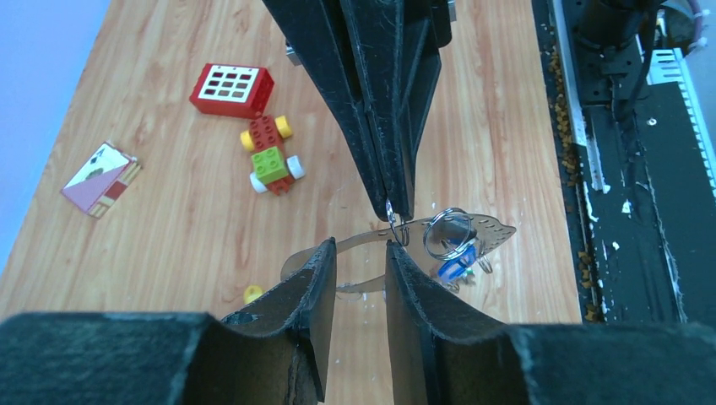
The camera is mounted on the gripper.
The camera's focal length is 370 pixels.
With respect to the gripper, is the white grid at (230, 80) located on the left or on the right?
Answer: left
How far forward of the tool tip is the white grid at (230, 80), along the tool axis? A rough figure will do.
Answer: 14 in from the fingertips.
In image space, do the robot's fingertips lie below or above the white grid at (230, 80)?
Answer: The robot's fingertips appear below the white grid at (230, 80) in the picture.
